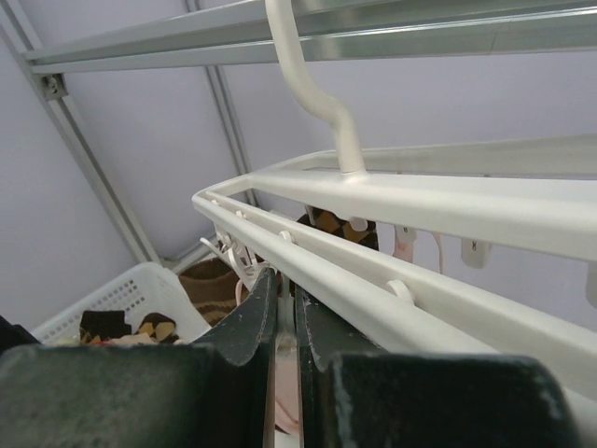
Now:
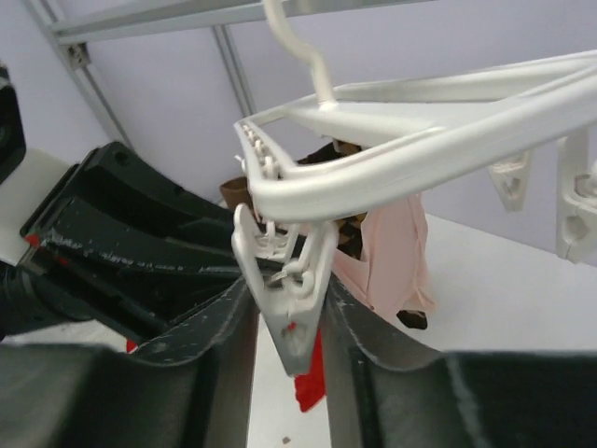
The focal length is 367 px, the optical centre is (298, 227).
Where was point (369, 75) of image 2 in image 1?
[368, 126]
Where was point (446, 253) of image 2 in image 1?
hidden
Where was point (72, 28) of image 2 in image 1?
[48, 57]
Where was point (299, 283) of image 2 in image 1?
moved
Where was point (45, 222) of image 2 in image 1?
out of view
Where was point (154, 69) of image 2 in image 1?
[139, 105]
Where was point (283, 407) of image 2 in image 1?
out of view
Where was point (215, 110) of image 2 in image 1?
[202, 150]
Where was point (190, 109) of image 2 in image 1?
[176, 148]
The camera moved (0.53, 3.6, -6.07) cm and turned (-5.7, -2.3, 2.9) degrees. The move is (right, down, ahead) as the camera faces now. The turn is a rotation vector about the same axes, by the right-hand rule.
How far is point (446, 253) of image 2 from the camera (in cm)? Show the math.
Same point in image 1: hidden, so can't triangulate
Depth ~ 66.1 cm
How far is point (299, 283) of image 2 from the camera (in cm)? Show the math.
Same point in image 1: it moved, so can't triangulate
Depth ~ 12.4 cm
